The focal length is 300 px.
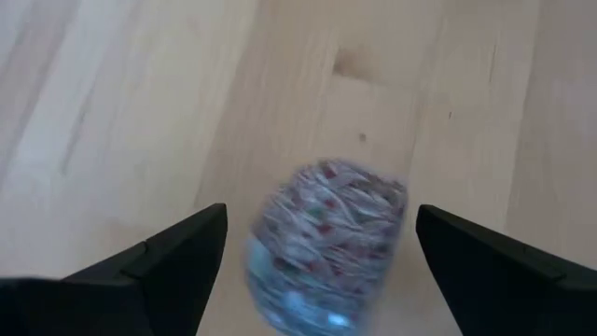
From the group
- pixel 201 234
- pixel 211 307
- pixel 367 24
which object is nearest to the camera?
pixel 201 234

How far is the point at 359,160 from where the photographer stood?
14.4cm

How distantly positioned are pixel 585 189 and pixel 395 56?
107mm

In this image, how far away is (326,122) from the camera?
14.7 cm

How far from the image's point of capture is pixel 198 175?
0.474 feet

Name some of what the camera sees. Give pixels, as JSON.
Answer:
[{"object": "patterned ball", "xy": [326, 244]}]

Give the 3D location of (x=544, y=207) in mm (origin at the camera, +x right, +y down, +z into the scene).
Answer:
(114, 19, 138)

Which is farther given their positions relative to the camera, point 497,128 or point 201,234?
point 497,128

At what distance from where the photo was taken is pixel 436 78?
149 millimetres

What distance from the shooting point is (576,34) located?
0.496 feet

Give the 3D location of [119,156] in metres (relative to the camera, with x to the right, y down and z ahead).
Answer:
(-0.087, -0.005, 0.147)

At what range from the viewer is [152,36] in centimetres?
15.7

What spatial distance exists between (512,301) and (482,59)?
0.127 m

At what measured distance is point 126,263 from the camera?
0.063 m

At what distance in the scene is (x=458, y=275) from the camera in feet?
0.274

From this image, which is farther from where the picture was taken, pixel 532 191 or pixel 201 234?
pixel 532 191

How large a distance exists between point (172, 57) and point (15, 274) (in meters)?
0.126

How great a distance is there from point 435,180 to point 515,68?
71 millimetres
